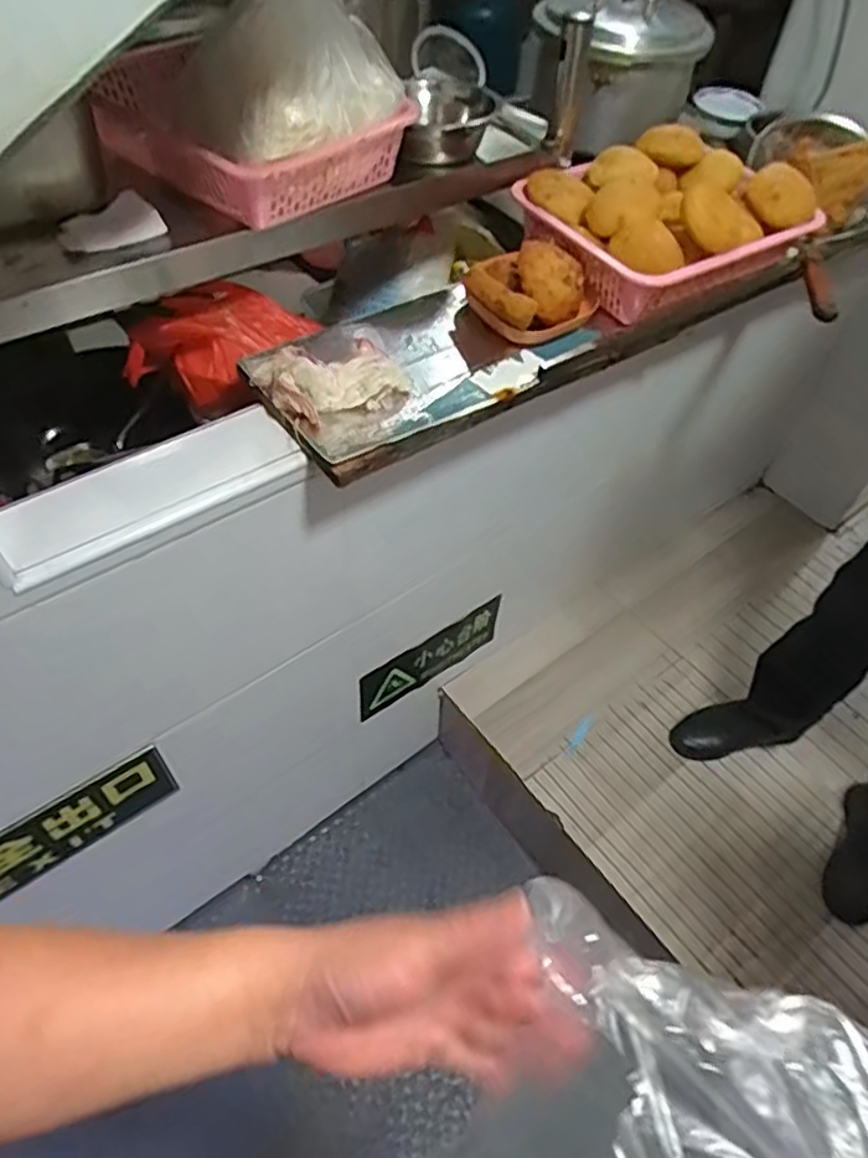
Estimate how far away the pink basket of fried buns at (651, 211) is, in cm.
89.8
